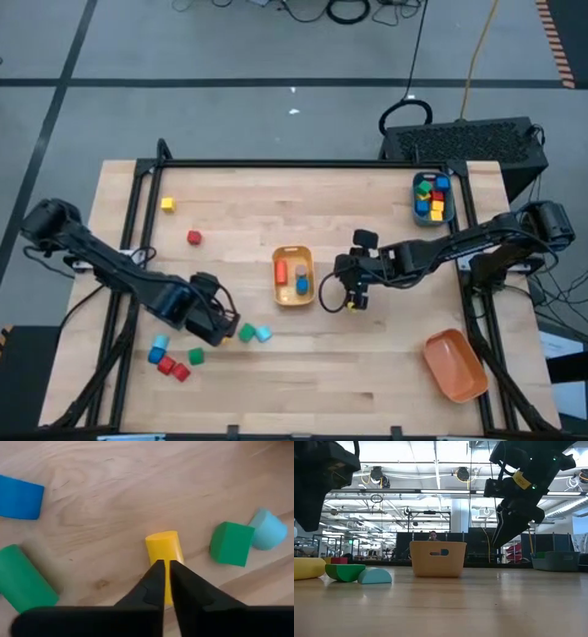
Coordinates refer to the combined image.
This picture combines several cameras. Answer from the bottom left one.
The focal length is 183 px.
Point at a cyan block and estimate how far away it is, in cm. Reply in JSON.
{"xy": [268, 530], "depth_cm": 17.0}
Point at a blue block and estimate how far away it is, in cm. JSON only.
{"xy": [15, 496], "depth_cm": 13.7}
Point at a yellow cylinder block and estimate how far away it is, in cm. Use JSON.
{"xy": [163, 547], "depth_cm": 15.2}
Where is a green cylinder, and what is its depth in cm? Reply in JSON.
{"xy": [17, 577], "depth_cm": 14.1}
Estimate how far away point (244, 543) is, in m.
0.166
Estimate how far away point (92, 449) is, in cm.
15.4
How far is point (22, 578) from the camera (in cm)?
14.3
